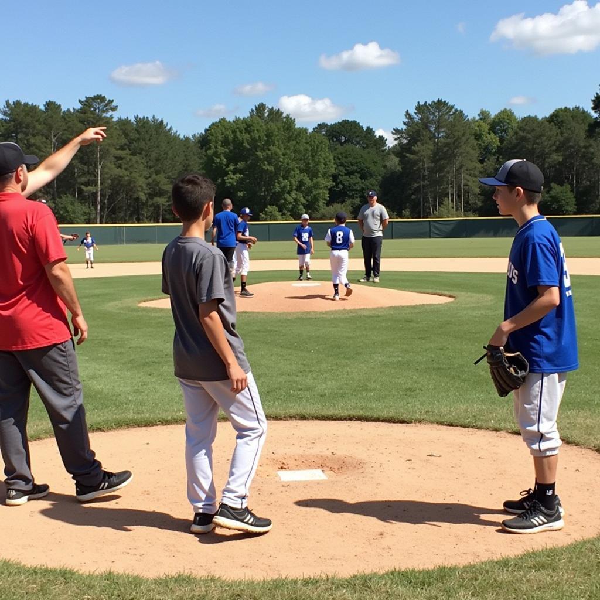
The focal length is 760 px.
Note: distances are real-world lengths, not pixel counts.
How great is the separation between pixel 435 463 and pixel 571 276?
16.3m

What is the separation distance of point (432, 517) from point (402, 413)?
241 cm

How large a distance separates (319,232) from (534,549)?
51.6 m

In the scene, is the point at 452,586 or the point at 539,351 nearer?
the point at 452,586

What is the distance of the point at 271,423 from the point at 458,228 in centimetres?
4996

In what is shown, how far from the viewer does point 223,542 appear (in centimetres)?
396

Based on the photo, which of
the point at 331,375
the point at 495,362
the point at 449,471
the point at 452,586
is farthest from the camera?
the point at 331,375

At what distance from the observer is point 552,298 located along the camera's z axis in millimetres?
3873

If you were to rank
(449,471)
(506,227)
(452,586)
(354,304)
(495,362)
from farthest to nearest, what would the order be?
(506,227) → (354,304) → (449,471) → (495,362) → (452,586)

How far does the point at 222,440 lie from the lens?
233 inches

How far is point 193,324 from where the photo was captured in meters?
3.90

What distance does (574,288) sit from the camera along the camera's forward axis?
17.0 metres

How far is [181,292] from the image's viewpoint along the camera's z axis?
388cm

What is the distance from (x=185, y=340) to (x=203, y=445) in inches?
22.7

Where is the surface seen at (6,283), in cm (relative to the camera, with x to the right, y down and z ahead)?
(-169, -10, 435)

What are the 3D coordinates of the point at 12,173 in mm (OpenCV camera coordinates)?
(-1685, -742, 4426)

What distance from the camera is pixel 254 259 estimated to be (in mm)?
32156

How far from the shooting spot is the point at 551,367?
156 inches

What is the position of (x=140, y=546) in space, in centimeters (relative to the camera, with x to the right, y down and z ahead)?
(-81, 126, 385)

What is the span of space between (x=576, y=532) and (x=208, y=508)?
197cm

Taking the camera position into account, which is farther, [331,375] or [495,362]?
[331,375]

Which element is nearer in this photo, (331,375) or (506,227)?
(331,375)

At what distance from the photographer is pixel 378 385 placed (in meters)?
7.86
